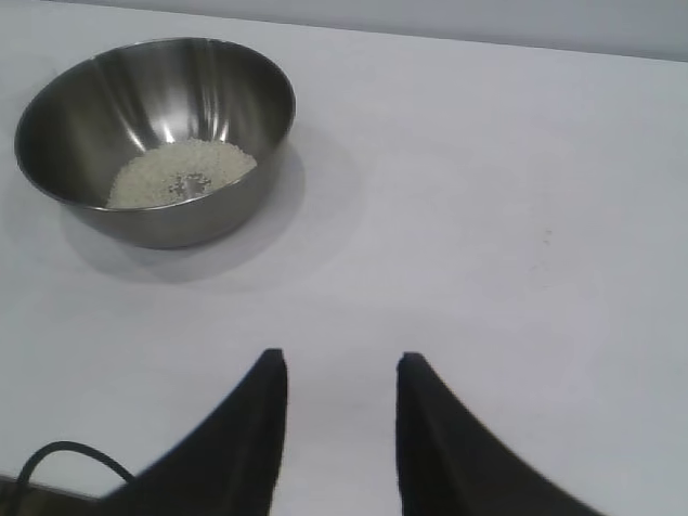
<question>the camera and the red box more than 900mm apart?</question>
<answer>not in the image</answer>
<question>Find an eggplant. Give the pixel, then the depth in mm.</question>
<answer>eggplant not found</answer>
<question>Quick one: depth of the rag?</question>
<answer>not found</answer>
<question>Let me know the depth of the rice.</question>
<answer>approx. 488mm</answer>
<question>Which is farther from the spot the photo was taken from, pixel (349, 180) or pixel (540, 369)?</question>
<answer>pixel (349, 180)</answer>
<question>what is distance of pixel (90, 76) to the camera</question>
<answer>approx. 468mm</answer>
